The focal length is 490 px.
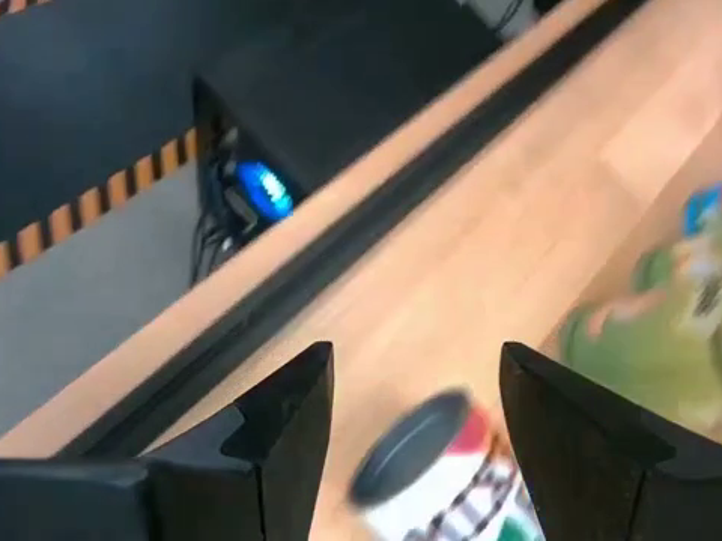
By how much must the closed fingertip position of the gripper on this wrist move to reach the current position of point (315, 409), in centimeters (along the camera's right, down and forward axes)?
(-2.0, 0.4, -2.5)

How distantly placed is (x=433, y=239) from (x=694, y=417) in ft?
0.462

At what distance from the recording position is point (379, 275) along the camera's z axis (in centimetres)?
24.3

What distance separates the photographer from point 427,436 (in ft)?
0.579

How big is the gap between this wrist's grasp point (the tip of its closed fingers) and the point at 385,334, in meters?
0.127

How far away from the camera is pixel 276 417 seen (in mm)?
70

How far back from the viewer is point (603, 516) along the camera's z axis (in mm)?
66

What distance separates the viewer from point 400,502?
168 millimetres

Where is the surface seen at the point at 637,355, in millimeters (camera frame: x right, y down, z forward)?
(125, 38, 216)

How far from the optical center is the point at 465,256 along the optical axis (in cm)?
26.0

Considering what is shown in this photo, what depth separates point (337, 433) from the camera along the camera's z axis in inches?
8.54

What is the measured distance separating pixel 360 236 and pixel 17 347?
2.824 feet

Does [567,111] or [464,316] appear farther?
[567,111]

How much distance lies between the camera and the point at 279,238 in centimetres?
22.4

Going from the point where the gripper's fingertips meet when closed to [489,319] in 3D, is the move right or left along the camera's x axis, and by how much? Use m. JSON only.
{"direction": "right", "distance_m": 0.056}

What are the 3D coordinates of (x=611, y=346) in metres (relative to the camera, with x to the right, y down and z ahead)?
(0.120, 0.036, 0.230)

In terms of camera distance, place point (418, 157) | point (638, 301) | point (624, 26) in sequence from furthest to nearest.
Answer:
point (624, 26) > point (418, 157) > point (638, 301)

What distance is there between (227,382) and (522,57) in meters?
0.262

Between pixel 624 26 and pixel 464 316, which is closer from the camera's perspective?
pixel 464 316

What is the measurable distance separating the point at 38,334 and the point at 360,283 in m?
0.838

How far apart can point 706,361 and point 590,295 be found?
0.098m

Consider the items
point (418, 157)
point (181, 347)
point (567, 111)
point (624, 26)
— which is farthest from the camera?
point (624, 26)

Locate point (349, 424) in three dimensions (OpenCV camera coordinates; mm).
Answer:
(-5, 70, 219)

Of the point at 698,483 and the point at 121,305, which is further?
the point at 121,305

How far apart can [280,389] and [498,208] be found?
223 millimetres

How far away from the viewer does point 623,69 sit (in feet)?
1.114

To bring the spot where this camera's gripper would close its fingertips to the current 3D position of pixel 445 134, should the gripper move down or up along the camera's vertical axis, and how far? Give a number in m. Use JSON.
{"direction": "up", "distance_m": 0.095}
